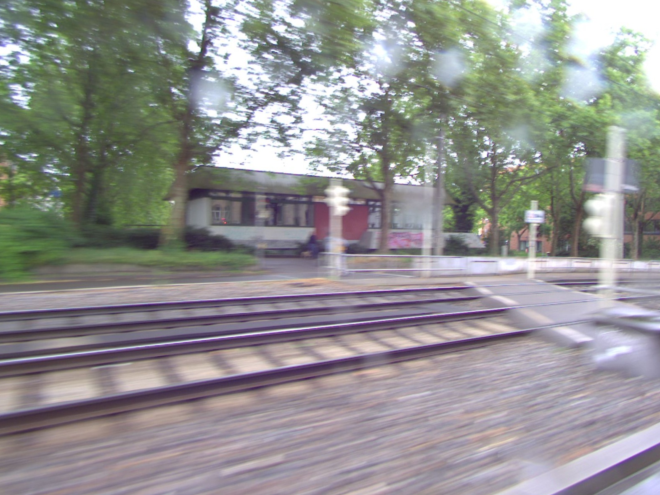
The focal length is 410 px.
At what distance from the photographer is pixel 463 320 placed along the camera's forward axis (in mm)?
7822

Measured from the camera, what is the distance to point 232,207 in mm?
32883

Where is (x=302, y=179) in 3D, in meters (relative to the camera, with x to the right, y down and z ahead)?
(-1.74, -4.12, 26.18)

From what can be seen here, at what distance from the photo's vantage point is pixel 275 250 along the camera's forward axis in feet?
80.3

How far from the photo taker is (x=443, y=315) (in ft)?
26.6

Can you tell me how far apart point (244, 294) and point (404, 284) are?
4966 millimetres

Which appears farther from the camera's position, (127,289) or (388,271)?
(388,271)

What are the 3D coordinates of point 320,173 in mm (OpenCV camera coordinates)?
(-662, -5033, 29272)

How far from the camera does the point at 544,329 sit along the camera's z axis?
6.86 metres

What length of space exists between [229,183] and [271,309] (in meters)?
17.3

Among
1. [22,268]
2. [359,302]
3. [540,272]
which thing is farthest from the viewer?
[540,272]

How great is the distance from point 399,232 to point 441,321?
78.5 ft

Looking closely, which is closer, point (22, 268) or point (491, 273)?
point (22, 268)

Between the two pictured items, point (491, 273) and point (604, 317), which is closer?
point (604, 317)

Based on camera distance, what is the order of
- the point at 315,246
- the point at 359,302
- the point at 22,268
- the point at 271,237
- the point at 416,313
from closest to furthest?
the point at 416,313 < the point at 359,302 < the point at 22,268 < the point at 315,246 < the point at 271,237

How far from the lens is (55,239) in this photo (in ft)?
43.2

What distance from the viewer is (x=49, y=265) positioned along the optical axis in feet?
41.9

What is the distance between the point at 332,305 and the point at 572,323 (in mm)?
4238

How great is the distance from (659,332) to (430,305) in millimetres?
4217

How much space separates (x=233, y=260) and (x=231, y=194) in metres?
11.1

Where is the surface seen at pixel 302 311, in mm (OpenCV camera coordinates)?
(-492, 1085, 7333)

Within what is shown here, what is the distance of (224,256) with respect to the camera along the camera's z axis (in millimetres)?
16244

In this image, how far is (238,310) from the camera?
6935mm
